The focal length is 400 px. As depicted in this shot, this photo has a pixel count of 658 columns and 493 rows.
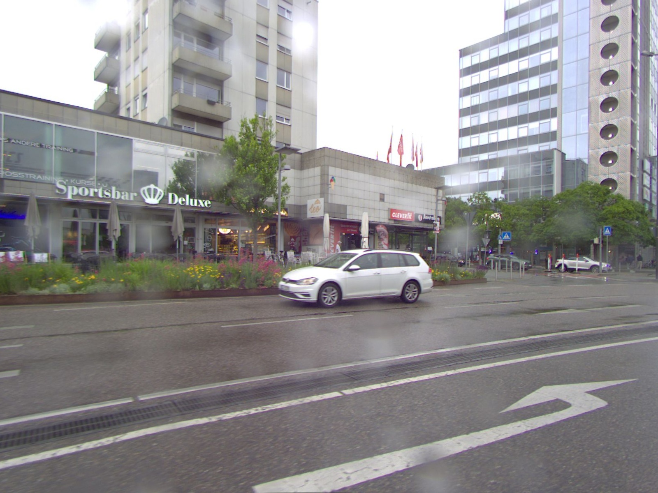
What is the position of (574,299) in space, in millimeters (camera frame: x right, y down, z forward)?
(7114, 1477, 12085)

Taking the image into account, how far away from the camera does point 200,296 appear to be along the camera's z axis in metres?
10.7

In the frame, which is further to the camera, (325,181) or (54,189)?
(325,181)

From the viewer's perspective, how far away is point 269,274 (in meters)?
13.2

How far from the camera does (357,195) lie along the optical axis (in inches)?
1163

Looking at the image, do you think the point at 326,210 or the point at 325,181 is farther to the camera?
the point at 325,181

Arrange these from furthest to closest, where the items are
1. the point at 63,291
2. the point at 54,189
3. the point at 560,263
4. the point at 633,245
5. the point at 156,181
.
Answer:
the point at 633,245
the point at 560,263
the point at 156,181
the point at 54,189
the point at 63,291

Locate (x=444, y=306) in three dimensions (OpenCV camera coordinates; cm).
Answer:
(282, 142, 1007)

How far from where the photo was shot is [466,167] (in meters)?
70.1

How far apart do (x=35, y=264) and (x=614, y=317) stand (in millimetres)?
13734

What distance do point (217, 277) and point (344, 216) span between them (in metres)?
17.0

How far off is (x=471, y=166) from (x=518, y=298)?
205 ft

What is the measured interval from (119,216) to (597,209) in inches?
2065

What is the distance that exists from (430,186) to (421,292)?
26304 mm

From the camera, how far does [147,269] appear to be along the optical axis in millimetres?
11628

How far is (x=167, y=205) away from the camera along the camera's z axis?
21.9 meters

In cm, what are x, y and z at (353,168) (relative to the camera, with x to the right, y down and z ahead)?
(170, -537, 2923)

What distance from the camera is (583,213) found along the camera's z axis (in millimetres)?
50224

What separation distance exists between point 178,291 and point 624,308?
453 inches

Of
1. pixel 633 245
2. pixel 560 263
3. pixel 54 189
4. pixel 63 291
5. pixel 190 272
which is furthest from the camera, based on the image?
pixel 633 245

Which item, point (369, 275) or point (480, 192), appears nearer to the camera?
point (369, 275)

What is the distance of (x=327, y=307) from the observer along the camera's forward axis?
32.4 feet

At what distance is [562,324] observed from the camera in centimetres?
812
